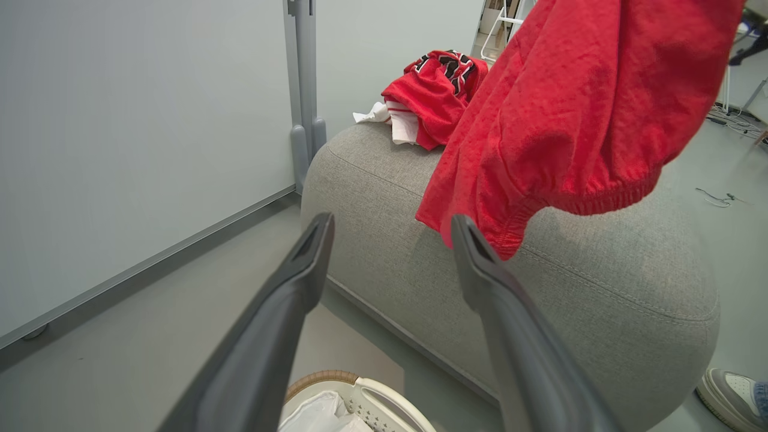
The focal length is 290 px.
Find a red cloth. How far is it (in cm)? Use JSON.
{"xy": [593, 101], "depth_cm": 15.8}
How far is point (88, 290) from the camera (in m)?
0.467
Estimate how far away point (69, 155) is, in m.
0.379
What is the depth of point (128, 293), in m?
0.552
